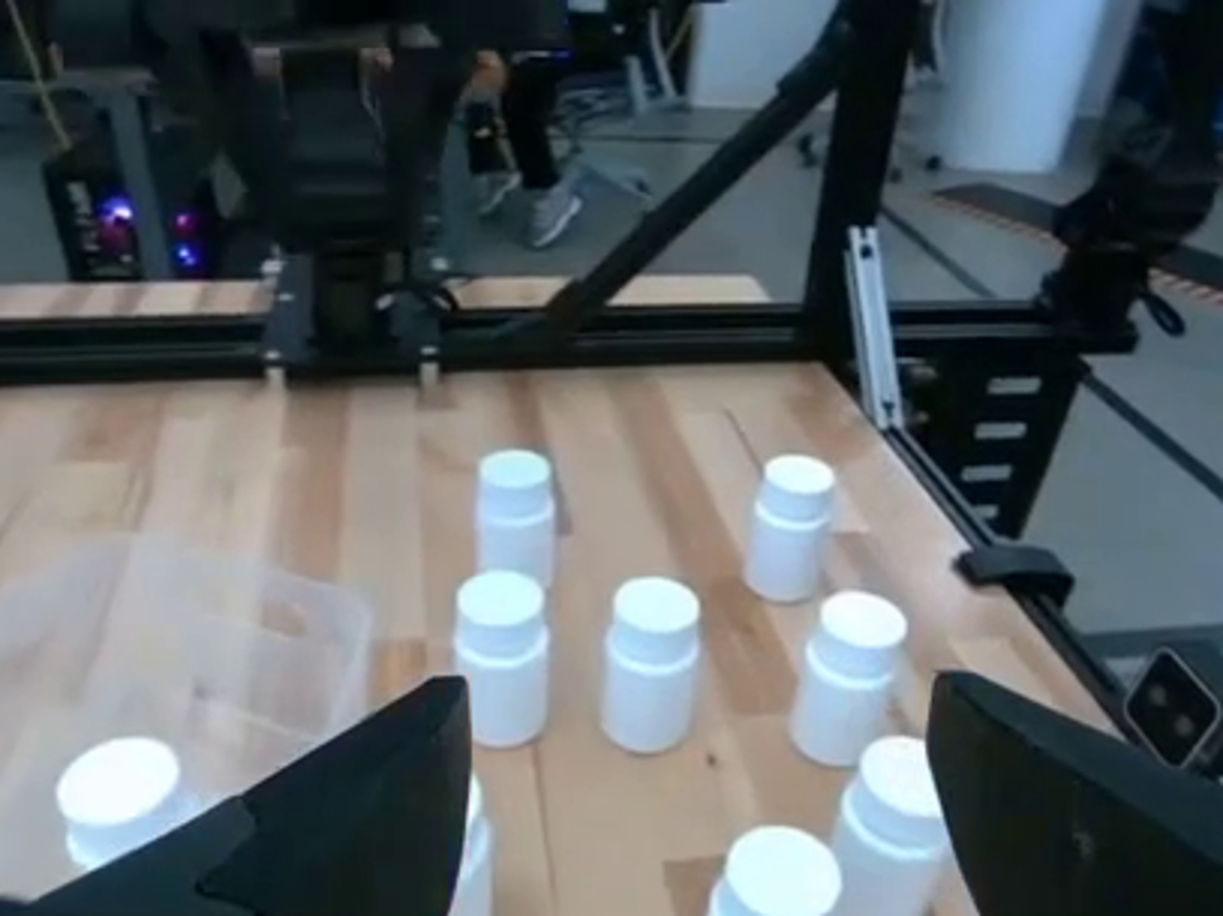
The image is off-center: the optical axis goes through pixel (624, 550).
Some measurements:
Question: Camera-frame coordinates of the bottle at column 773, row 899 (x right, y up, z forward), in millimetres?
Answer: (45, -105, 292)

